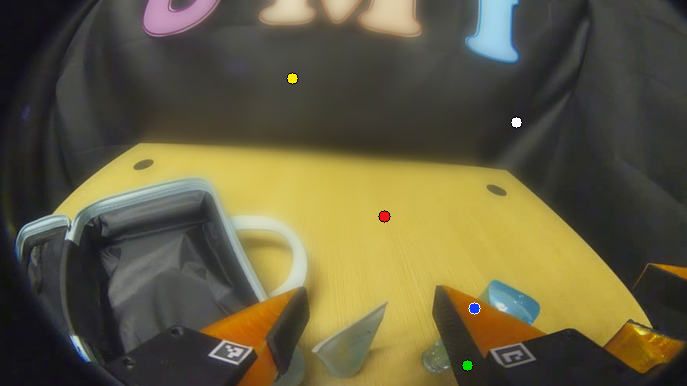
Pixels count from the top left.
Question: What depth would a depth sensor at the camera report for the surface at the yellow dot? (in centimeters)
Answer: 48.2

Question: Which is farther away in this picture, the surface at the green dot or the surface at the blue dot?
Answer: surface at the blue dot

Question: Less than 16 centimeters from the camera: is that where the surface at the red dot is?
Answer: no

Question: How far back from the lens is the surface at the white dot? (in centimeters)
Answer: 55.2

